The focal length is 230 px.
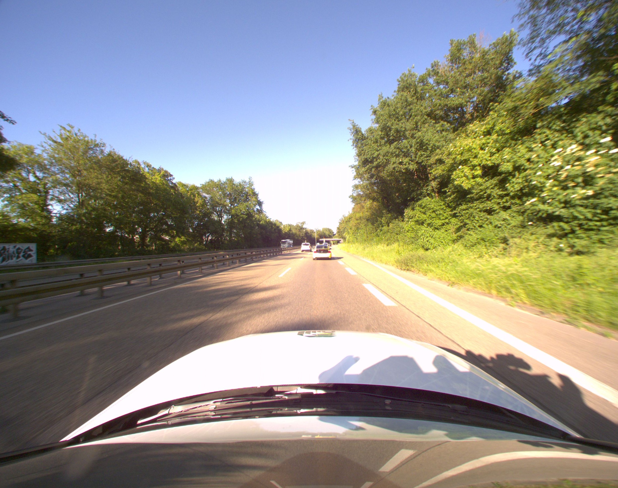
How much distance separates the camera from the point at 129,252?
93.1 ft

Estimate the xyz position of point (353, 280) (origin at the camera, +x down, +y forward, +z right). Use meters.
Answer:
(1.54, 9.50, 1.67)

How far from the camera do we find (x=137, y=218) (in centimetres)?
2641

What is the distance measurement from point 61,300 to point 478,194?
18899 millimetres

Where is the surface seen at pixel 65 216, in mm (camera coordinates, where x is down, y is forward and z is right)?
(-2445, 22004, -23589)

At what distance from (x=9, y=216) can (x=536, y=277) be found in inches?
1409

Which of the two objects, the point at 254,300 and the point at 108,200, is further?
the point at 108,200

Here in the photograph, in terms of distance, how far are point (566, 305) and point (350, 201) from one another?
2985cm

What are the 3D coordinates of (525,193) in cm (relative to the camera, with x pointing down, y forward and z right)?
(-241, 1154, 1059)

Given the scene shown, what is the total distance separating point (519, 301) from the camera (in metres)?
5.58

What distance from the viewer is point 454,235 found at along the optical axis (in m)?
16.0

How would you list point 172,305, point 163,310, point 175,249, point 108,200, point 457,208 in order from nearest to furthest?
point 163,310 < point 172,305 < point 457,208 < point 108,200 < point 175,249

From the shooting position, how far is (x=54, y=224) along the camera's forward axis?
20494 millimetres

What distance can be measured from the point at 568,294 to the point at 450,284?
345cm

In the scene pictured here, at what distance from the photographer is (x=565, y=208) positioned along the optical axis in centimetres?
828

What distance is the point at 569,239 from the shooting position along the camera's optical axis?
823 cm

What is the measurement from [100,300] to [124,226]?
79.4ft

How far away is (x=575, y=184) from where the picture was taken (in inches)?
316

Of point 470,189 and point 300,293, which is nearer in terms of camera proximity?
point 300,293

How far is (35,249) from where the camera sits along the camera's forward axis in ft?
56.7

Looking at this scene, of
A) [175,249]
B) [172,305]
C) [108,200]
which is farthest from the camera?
[175,249]

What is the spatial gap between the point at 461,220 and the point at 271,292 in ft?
43.9

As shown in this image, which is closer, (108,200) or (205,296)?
(205,296)
